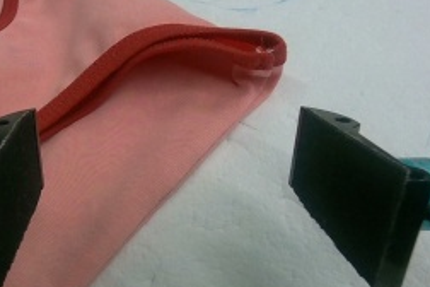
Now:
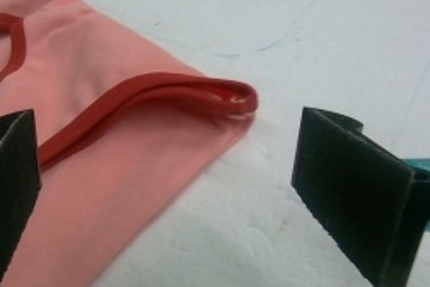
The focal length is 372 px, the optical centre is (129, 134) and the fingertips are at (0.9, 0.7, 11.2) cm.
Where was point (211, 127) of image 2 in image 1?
[231, 87]
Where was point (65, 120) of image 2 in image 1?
[65, 82]
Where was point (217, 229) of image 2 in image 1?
[245, 203]
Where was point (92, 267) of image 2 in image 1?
[104, 250]
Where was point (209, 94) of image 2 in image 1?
[228, 47]
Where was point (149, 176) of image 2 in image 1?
[163, 145]
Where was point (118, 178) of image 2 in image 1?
[128, 147]
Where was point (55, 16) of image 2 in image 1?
out of view
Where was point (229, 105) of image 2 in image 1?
[254, 56]
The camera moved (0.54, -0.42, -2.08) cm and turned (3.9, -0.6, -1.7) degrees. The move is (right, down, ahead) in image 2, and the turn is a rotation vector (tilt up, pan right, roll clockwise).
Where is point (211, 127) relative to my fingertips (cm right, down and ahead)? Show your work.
Same point in image 1: (231, 87)
Lens distortion: small
Corrected for the turn = (231, 87) rotated by (-3.9, 0.6, 1.7) degrees = (236, 116)
Shift in x = 236 − 211 = 25 px
Pixels from centre = 236 − 129 = 107 px
Depth = (focal length × move right − pixels from centre × move ahead) / shift = (372 × 0.54 − 107 × (-2.08)) / 25 = (200.88 − (-222.56)) / 25 = 423.44 / 25 = 16.9 cm
Right of the camera = (x − centre x) × depth / focal length = (211 − 129) × 16.9 / 372 = 3.7 cm
Down from the camera = (y − centre y) × depth / focal length = (127 − 134) × 16.9 / 372 = -0.3 cm
From the fingertips = (right, down, depth) − fingertips = (3.7, -0.3, 16.9) − (0.9, 0.7, 11.2) = (2.8, -1.0, 5.7) cm
Would closing now pinch that exact spot? no
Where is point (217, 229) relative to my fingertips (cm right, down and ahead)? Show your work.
Same point in image 1: (245, 203)
Lens distortion: small
Corrected for the turn = (245, 203) rotated by (-3.9, 0.6, 1.7) degrees = (249, 233)
Shift in x = 249 − 217 = 32 px
Pixels from centre = 249 − 129 = 120 px
Depth = (focal length × move right − pixels from centre × move ahead) / shift = (372 × 0.54 − 120 × (-2.08)) / 32 = (200.88 − (-249.6)) / 32 = 450.48 / 32 = 14.1 cm
Right of the camera = (x − centre x) × depth / focal length = (217 − 129) × 14.1 / 372 = 3.3 cm
Down from the camera = (y − centre y) × depth / focal length = (229 − 134) × 14.1 / 372 = 3.6 cm
From the fingertips = (right, down, depth) − fingertips = (3.3, 3.6, 14.1) − (0.9, 0.7, 11.2) = (2.4, 2.9, 2.9) cm
Would closing now pinch that exact spot? no
